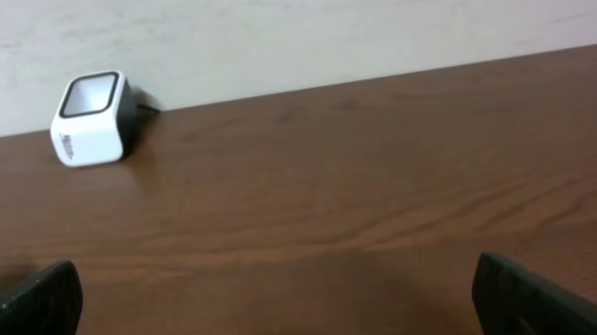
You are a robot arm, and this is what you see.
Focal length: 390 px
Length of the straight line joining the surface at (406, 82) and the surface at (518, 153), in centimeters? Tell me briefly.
Around 21.0 cm, point to point.
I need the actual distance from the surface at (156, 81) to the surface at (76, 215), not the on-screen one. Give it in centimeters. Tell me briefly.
approx 25.0 cm
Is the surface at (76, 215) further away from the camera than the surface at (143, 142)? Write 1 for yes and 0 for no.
0
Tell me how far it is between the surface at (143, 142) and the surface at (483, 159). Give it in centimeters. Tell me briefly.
41.5 cm
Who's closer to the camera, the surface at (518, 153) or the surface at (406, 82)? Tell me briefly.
The surface at (518, 153) is in front.
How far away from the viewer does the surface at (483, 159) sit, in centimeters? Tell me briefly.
Around 39.6 cm.
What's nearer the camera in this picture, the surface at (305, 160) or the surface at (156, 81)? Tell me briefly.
Should be the surface at (305, 160).
